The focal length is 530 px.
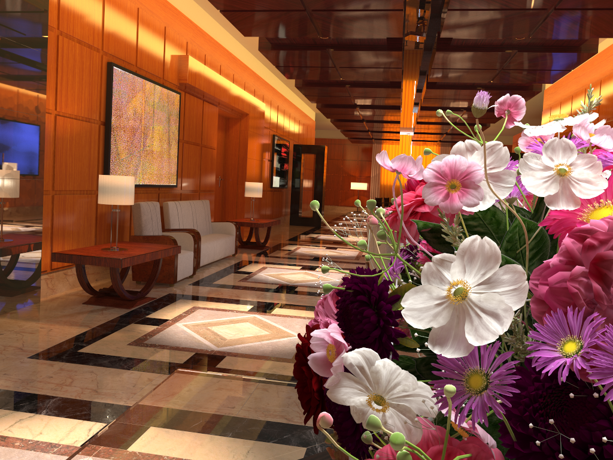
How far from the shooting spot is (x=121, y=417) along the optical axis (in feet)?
3.83

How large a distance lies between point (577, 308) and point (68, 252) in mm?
5198

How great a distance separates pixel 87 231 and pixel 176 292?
4.02ft

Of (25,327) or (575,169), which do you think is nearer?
(575,169)

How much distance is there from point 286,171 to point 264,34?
8.93 m

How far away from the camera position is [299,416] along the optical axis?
3.99 ft

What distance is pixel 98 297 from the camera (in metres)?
5.31

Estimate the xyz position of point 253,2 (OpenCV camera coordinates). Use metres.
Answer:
(-0.59, -2.31, 5.95)

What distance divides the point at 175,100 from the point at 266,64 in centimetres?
555

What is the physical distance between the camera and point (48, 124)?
5205 mm

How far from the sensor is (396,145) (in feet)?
88.6

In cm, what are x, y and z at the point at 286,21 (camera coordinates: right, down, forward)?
(-25, -232, 659)

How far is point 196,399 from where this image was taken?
128cm

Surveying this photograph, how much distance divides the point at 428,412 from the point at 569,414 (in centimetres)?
9

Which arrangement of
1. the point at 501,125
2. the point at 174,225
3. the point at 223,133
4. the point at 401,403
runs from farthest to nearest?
the point at 501,125
the point at 223,133
the point at 174,225
the point at 401,403

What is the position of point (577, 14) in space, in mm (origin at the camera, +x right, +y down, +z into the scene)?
(2955, -2118, 5775)

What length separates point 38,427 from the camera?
8.69ft

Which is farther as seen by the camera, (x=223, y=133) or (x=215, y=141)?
(x=223, y=133)

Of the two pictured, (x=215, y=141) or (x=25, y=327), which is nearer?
(x=25, y=327)

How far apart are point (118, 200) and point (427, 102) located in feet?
28.2

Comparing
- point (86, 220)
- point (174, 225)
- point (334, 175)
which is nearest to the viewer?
point (86, 220)

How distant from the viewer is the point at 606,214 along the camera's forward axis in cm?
42

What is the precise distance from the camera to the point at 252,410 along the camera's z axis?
1.24 m
